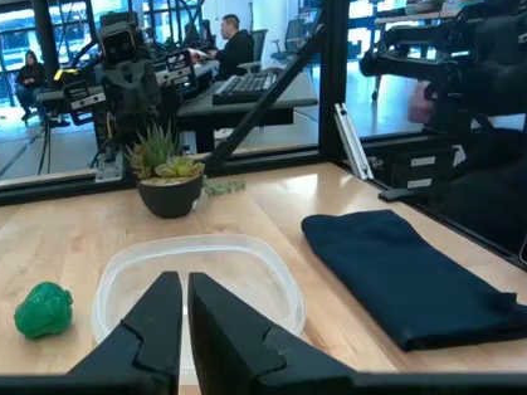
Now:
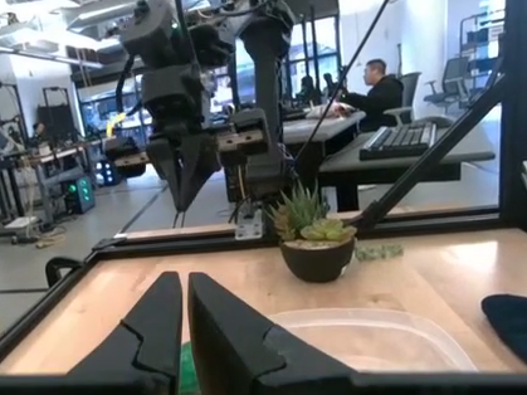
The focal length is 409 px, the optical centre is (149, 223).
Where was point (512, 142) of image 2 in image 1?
[327, 87]
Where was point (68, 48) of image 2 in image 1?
out of view
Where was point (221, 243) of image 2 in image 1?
[81, 186]
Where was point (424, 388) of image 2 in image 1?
on the gripper
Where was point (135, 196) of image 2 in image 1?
[1, 149]
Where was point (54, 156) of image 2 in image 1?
out of view
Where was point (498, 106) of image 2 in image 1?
[319, 56]
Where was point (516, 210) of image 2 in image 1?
[330, 147]
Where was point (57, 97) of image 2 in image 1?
out of view
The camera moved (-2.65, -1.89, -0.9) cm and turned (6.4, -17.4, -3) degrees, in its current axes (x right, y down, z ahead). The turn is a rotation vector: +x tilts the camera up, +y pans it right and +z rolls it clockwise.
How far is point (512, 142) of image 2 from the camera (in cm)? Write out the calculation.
In image 1: (327, 87)
Lens distortion: too large to triangulate
Depth by eye ≈ 60.8 cm
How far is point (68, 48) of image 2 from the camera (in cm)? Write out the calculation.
In image 1: out of view, so can't triangulate
Depth by eye ≈ 552.2 cm
